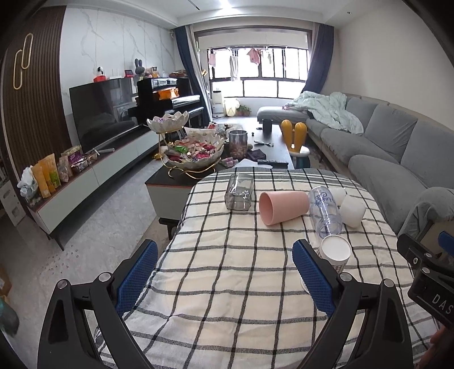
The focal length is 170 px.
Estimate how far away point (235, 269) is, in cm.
29.6
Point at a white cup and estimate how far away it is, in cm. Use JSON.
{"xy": [352, 210], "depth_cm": 32.5}
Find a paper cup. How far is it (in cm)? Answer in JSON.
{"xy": [334, 249], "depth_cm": 20.6}
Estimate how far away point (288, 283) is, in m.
0.26
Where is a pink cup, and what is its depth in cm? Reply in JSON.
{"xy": [278, 206], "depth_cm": 34.8}
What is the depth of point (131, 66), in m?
1.71
